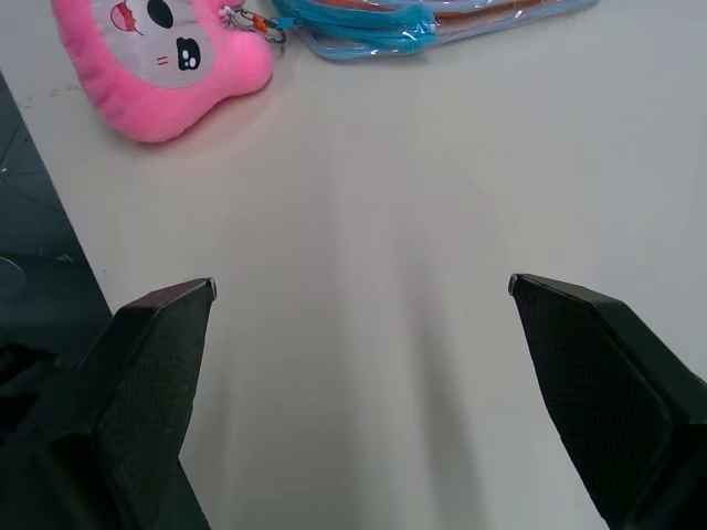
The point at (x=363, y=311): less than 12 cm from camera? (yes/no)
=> No
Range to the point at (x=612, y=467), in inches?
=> 2.6 in
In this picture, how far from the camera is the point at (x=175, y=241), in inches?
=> 8.3 in
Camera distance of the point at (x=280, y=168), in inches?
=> 8.8 in
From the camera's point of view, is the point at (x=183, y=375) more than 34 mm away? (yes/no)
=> Yes
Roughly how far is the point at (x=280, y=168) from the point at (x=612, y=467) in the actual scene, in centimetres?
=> 19.1 cm
